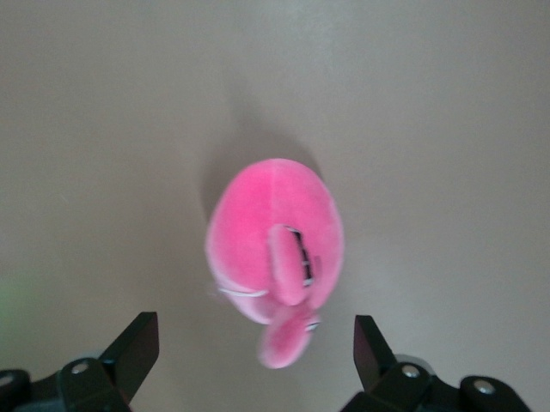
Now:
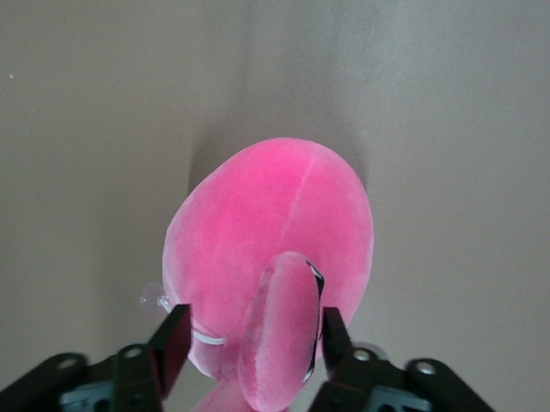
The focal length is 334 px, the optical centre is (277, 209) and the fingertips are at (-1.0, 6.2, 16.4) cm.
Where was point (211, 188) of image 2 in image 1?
[223, 212]
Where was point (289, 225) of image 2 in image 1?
[273, 213]
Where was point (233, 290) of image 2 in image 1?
[257, 260]
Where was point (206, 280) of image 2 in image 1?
[241, 262]
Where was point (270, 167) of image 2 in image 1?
[250, 186]
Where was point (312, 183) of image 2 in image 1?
[278, 184]
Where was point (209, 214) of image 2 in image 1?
[227, 227]
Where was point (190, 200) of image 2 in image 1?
[214, 225]
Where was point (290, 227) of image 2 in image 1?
[275, 214]
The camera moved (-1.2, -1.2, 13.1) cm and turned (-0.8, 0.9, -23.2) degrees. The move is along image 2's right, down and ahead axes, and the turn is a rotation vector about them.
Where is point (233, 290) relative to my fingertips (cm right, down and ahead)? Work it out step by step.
Match in image 1: (257, 260)
Lens distortion: small
With the camera's turn undone = (257, 260) rotated by (0.8, -0.9, 23.2) degrees = (234, 242)
Disparity in y = 242 - 290 = -48 px
Pixels from centre = 242 - 209 = 33 px
Depth = (focal length · move down - pixels from centre · move ahead) / disparity = (334 · (-1.2) - 33 · 13.1) / (-48) = (-400.8 - 432.3) / (-48) = -833.1 / (-48) = 17.4 cm
Right of the camera = (x - centre x) · depth / focal length = (233 - 277) · 17.4 / 334 = -2.3 cm
Down from the camera = (y - centre y) · depth / focal length = (290 - 209) · 17.4 / 334 = 4.2 cm
From the fingertips = (right, down, depth) - fingertips = (-2.3, 4.2, 17.4) - (-1.0, 6.2, 16.4) = (-1.3, -2.0, 1.0) cm
Would closing now pinch that exact spot? no
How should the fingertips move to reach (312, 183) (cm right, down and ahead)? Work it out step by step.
Match in image 1: (278, 184)
Lens distortion: small
With the camera's turn undone = (278, 184) rotated by (0.8, -0.9, 23.2) degrees = (284, 181)
Disparity in x = 284 - 312 = -28 px
Pixels from centre = 284 - 277 = 7 px
Depth = (focal length · move right - pixels from centre · move ahead) / disparity = (334 · (-1.2) - 7 · 13.1) / (-28) = (-400.8 - 91.7) / (-28) = -492.5 / (-28) = 17.6 cm
Right of the camera = (x - centre x) · depth / focal length = (312 - 277) · 17.6 / 334 = 1.8 cm
Down from the camera = (y - centre y) · depth / focal length = (183 - 209) · 17.6 / 334 = -1.4 cm
From the fingertips = (right, down, depth) - fingertips = (1.8, -1.4, 17.6) - (-1.0, 6.2, 16.4) = (2.8, -7.6, 1.2) cm
Would closing now pinch that exact spot? no
